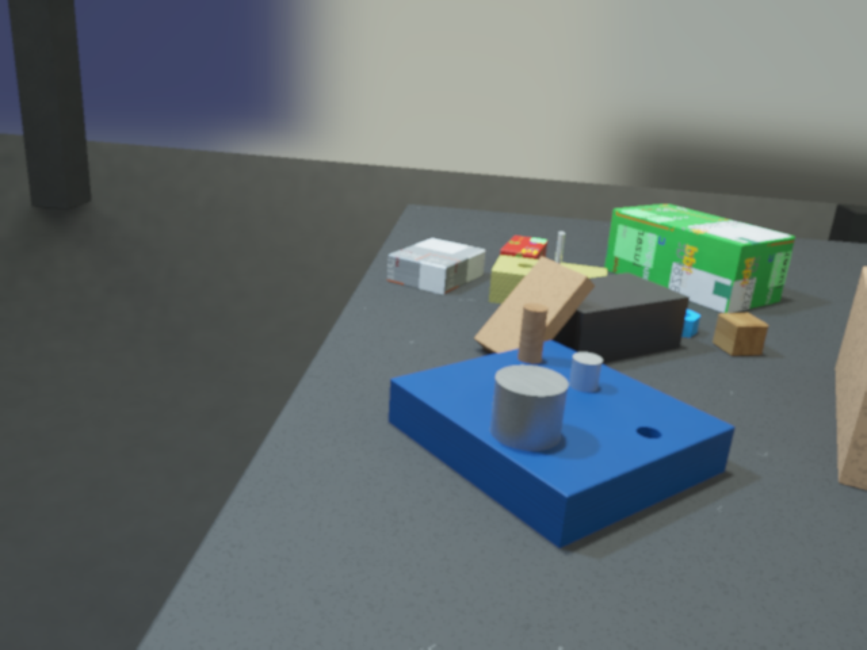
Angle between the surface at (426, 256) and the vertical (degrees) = 88
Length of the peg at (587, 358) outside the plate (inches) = 0.6
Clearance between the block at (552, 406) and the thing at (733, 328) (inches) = 5.5
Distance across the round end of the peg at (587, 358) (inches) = 0.6
